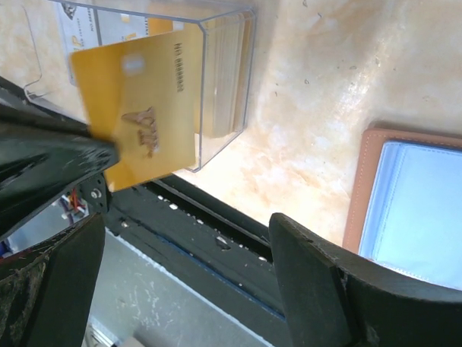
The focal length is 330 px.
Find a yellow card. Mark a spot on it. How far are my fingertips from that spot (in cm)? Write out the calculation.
Where the fingertips would meet: at (186, 218), depth ≈ 14.9 cm
Yellow card: at (137, 75), depth ≈ 15.5 cm
Ahead = object depth - fingertip depth = 15.5 - 14.9 = 0.6 cm
Right of the fingertips ≈ -2.3 cm
Down from the fingertips ≈ -6.6 cm
Distance = √(ahead² + right² + down²) = √(0.6² + (-2.3)² + (-6.6)²) = 7.0 cm
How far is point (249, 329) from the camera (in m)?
0.379
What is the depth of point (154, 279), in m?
0.457
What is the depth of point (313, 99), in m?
0.213
